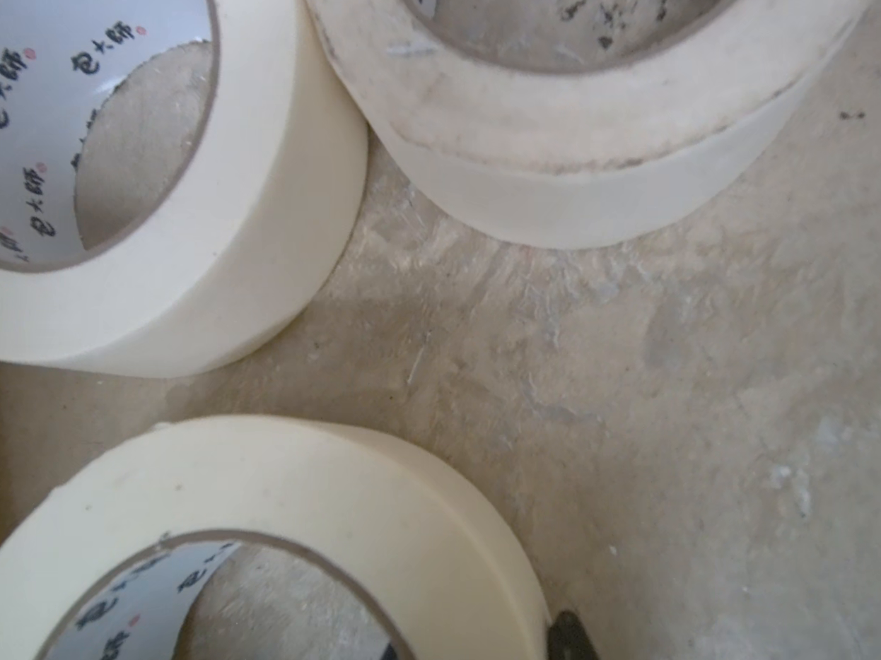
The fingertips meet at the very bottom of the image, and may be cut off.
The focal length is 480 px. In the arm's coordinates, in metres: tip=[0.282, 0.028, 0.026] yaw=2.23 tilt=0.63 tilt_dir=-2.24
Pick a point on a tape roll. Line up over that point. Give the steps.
Tape roll: pixel (10, 40)
Going straight down, the gripper lands at: (488, 642)
Gap right in the picture ≈ -0.125 m
Gap up in the picture ≈ 0.133 m
Picture right, in the arm's axes = (cos(yaw), sin(yaw)) = (cos(2.23), sin(2.23)) = (-0.612, 0.790)
Picture up, in the arm's axes = (-sin(yaw), cos(yaw)) = (-0.790, -0.612)
Move = gap right × picture right + gap up × picture up = -0.125 × (-0.612, 0.790) + 0.133 × (-0.790, -0.612) = (-0.029, -0.180) m
New position = tip + move = (0.282, 0.028) + (-0.029, -0.180) = (0.253, -0.152) m
Length of the move = √((-0.029)² + (-0.180)²) = 0.182 m
Lined up before moving (within 0.02 m)? 0.182 ≥ 0.02, so no
